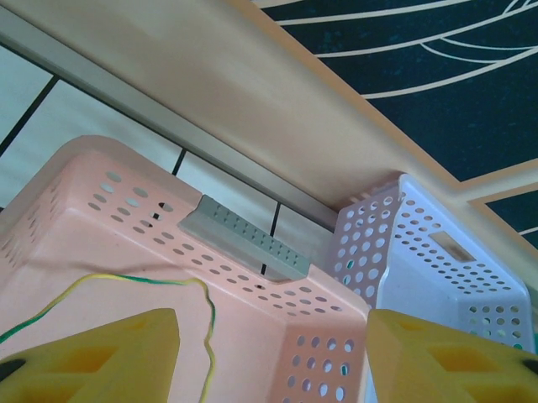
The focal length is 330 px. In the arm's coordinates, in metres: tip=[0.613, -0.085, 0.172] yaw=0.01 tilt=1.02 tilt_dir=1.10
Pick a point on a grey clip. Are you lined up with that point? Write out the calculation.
Grey clip: pixel (244, 239)
Going straight down, the gripper lands at: (125, 331)
Offset right in the image ≈ 0.035 m
Offset up in the image ≈ 0.048 m
Image right, in the arm's axes = (cos(yaw), sin(yaw)) = (cos(0.01), sin(0.01)) = (1.000, 0.010)
Image up, in the arm's axes = (-sin(yaw), cos(yaw)) = (-0.010, 1.000)
Move = offset right * image right + offset up * image up = 0.035 * (1.000, 0.010) + 0.048 * (-0.010, 1.000) = (0.035, 0.048) m
New position = tip + move = (0.613, -0.085) + (0.035, 0.048) = (0.648, -0.037) m
Length of the move = sqrt(0.035^2 + 0.048^2) = 0.059 m
Lined up (within 0.02 m)? 0.059 >= 0.02, so no
